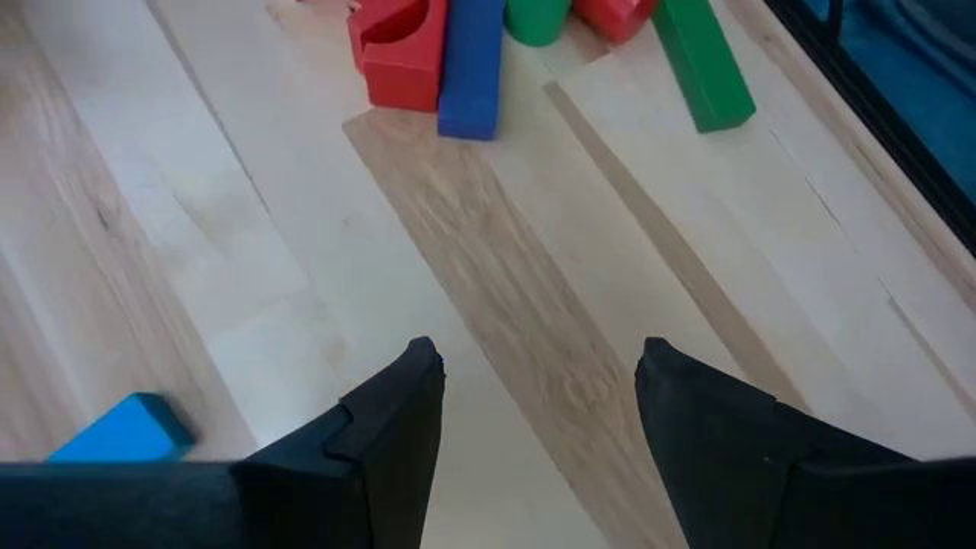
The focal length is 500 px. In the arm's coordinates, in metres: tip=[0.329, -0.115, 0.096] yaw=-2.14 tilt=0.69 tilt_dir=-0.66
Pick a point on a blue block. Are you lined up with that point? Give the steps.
Blue block: pixel (141, 433)
Spot straight below the gripper: (503, 403)
Error right in the picture ≈ -0.120 m
Error up in the picture ≈ -0.013 m
Picture right, in the arm's axes = (cos(yaw), sin(yaw)) = (cos(-2.14), sin(-2.14)) = (-0.539, -0.842)
Picture up, in the arm's axes = (-sin(yaw), cos(yaw)) = (0.842, -0.539)
Move = error right × picture right + error up × picture up = -0.120 × (-0.539, -0.842) + (-0.013) × (0.842, -0.539) = (0.054, 0.108) m
Goal = tip + move = (0.329, -0.115) + (0.054, 0.108) = (0.383, -0.007) m
Distance to move = √(0.054² + 0.108²) = 0.121 m
Lined up (within 0.02 m)? 0.121 ≥ 0.02, so no
